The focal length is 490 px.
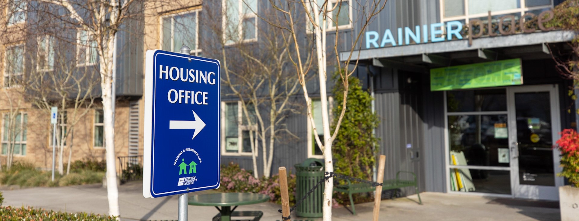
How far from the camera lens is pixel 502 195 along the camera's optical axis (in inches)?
420

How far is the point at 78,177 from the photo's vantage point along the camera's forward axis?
14008 millimetres

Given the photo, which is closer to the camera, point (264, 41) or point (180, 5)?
point (180, 5)

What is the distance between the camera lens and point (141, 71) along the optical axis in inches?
596

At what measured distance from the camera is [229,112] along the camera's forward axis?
13359 mm

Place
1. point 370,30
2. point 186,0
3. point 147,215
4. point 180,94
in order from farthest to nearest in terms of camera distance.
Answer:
point 186,0, point 370,30, point 147,215, point 180,94

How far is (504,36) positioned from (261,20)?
5.72 m

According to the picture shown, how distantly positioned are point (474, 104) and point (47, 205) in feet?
31.1

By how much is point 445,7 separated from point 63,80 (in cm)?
1104

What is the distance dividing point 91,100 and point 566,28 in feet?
42.8

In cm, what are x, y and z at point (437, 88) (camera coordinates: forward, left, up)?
(1030, -309, 47)

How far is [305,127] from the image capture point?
12.0 metres

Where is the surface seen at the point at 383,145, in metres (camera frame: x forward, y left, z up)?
(10.66, -2.03, -0.75)

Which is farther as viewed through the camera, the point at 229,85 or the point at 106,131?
the point at 229,85

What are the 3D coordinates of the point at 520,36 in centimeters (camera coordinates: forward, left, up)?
(815, -383, 123)

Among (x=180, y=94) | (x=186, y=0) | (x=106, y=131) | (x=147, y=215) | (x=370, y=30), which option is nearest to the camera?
(x=180, y=94)

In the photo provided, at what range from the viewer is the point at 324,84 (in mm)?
4531

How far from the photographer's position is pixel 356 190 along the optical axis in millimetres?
9039

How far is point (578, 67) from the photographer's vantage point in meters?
8.08

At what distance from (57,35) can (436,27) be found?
7.39 m

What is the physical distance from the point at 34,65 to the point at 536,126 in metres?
13.0

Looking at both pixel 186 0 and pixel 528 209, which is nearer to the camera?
pixel 528 209

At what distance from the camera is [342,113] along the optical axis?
4.36 meters
